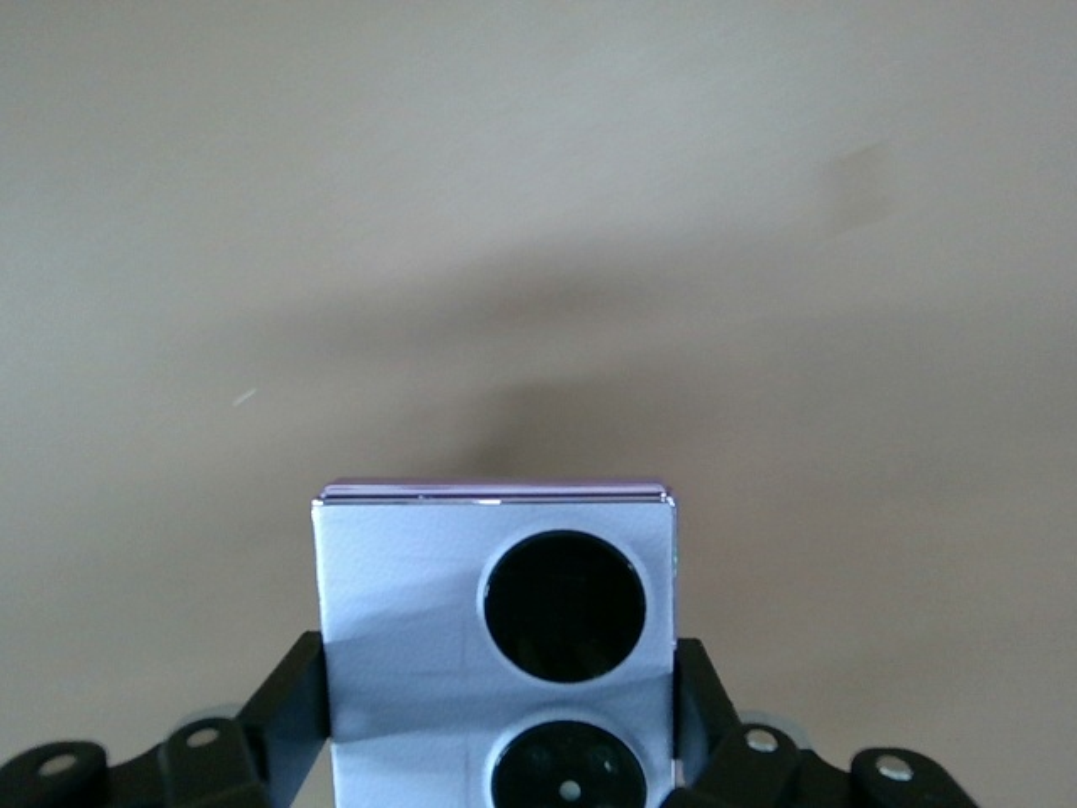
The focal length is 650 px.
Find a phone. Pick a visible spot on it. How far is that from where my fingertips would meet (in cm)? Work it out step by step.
Where the fingertips would meet: pixel (502, 658), depth ≈ 16.4 cm
Phone: pixel (498, 615), depth ≈ 13.7 cm
Ahead = object depth − fingertip depth = 13.7 − 16.4 = -2.7 cm
Right of the fingertips ≈ 0.1 cm
Down from the fingertips ≈ -1.9 cm
Straight-line distance = √(ahead² + right² + down²) = √((-2.7)² + 0.1² + (-1.9)²) = 3.3 cm
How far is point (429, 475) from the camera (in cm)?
30.4
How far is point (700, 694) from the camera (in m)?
0.124
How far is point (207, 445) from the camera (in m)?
0.301
